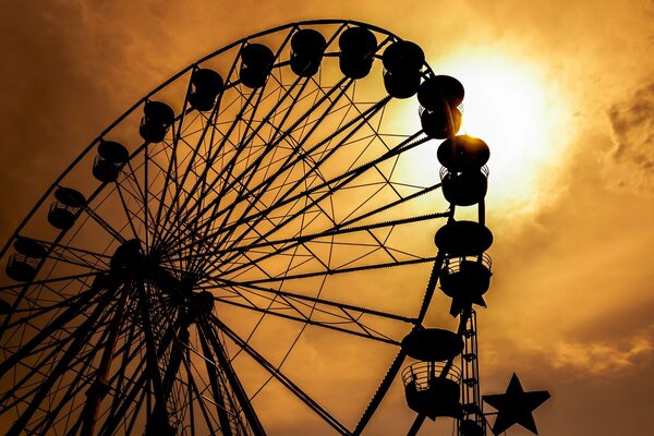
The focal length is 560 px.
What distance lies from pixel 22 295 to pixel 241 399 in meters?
8.47

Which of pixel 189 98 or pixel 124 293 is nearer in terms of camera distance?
pixel 124 293

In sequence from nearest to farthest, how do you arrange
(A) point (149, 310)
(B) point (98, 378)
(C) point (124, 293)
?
1. (B) point (98, 378)
2. (C) point (124, 293)
3. (A) point (149, 310)

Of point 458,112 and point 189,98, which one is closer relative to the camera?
point 458,112

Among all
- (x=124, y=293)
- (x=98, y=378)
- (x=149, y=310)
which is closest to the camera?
(x=98, y=378)

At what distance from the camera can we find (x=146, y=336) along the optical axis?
37.8 ft

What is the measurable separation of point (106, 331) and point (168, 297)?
5.47ft

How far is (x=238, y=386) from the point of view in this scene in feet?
40.2

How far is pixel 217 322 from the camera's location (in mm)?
13664

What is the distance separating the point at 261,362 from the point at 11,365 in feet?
17.6

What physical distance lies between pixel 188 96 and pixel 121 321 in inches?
292

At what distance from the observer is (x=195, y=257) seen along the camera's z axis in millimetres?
14164

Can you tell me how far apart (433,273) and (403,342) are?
6.02ft

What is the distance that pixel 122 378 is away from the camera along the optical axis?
13.0 metres

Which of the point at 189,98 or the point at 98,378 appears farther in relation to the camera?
the point at 189,98

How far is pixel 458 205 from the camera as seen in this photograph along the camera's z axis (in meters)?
13.6

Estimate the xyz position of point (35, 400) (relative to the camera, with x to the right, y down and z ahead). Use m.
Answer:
(-5.71, 3.57, 10.88)

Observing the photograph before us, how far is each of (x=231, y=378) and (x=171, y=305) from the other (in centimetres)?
265

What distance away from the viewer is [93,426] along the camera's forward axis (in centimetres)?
921

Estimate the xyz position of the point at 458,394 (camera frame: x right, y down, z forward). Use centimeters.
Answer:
(332, 445, 1403)

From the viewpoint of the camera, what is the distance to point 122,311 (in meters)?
11.4

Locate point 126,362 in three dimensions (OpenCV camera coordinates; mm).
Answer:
(-4804, 3469, 13344)

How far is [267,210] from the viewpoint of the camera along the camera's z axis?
13734 mm
